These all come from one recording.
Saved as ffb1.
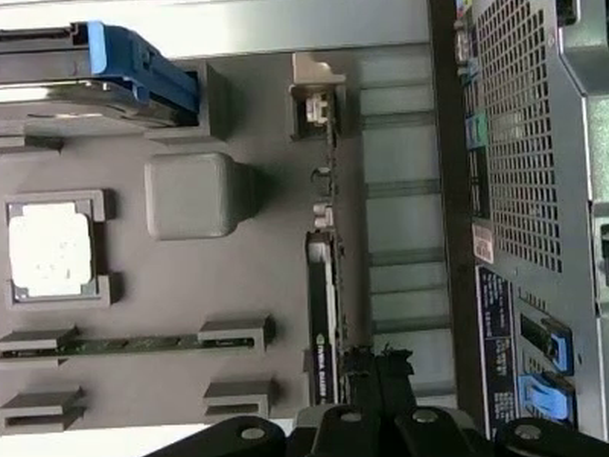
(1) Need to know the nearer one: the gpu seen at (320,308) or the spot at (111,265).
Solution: The gpu seen at (320,308), it seems.
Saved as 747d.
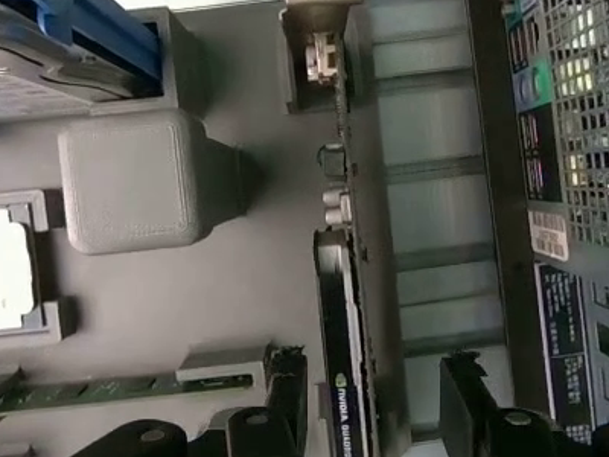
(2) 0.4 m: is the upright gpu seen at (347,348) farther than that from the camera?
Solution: Nope.
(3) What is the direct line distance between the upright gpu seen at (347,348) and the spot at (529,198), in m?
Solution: Looks like 0.110 m.
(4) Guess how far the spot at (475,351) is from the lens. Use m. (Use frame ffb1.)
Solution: That's 0.334 m.
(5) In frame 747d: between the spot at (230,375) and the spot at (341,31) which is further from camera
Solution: The spot at (230,375) is deeper.
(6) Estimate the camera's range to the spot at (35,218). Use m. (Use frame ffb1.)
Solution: 0.335 m.
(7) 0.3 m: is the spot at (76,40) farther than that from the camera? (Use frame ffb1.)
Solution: Nope.
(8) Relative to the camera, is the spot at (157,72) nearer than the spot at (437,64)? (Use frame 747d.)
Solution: Yep.
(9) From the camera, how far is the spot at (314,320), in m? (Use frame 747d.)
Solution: It's roughly 0.269 m from the lens.
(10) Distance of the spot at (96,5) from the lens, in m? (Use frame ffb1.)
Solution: 0.344 m, roughly.
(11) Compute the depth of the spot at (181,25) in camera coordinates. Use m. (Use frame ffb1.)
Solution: It's about 0.341 m away.
